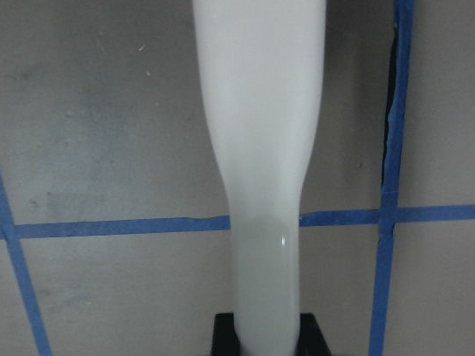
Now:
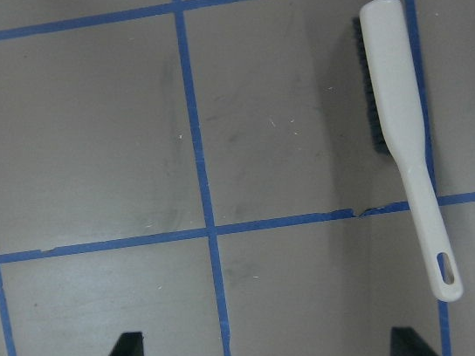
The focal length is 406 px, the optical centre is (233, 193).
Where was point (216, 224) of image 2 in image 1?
[16, 222]
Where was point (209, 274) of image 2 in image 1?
[16, 293]
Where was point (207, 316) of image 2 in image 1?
[19, 347]
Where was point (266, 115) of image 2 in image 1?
[90, 33]
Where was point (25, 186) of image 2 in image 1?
out of view
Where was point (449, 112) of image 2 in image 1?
[447, 57]
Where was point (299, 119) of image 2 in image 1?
[155, 45]
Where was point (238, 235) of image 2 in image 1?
[55, 241]
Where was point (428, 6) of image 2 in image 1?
out of view
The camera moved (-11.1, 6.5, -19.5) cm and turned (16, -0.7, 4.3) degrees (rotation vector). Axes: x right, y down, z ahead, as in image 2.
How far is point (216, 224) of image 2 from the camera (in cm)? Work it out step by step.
Same point in image 1: (16, 222)
Lens distortion: small
Without the rotation = (16, 222) rotated by (-16, 0.7, -4.3) degrees = (15, 358)
Parallax in x = 15 - 216 = -201 px
Pixels from centre = 15 - 233 = -218 px
Depth = (focal length · move right - pixels from centre · move ahead) / parallax = (406 · (-11.1) - (-218) · (-19.5)) / (-201) = (-4506.6 - 4251) / (-201) = -8757.6 / (-201) = 43.6 cm
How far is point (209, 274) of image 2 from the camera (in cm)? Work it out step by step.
Same point in image 1: (16, 293)
Lens distortion: small
Without the rotation = (16, 293) rotated by (-16, 0.7, -4.3) degrees = (9, 443)
Parallax in x = 9 - 209 = -200 px
Pixels from centre = 9 - 233 = -224 px
Depth = (focal length · move right - pixels from centre · move ahead) / parallax = (406 · (-11.1) - (-224) · (-19.5)) / (-200) = (-4506.6 - 4368) / (-200) = -8874.6 / (-200) = 44.4 cm
